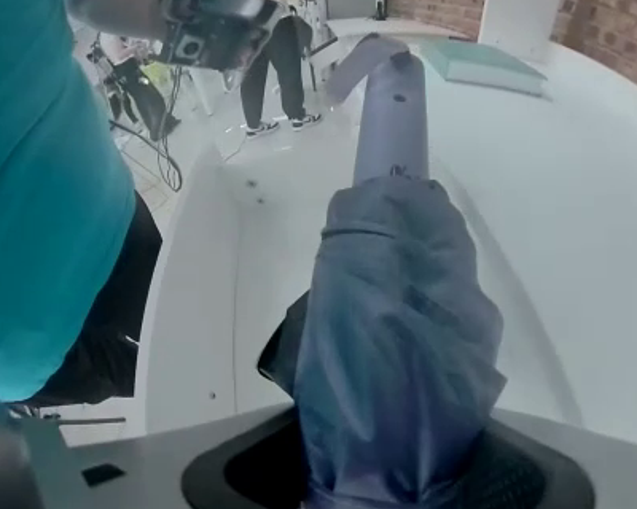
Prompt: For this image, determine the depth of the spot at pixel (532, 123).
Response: Roughly 21.5 centimeters.

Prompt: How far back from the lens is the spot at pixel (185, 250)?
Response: Looks like 24.3 centimeters.

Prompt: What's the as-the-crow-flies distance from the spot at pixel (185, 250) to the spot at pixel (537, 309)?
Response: Looks like 33.3 centimeters.

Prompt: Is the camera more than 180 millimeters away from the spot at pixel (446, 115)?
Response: yes

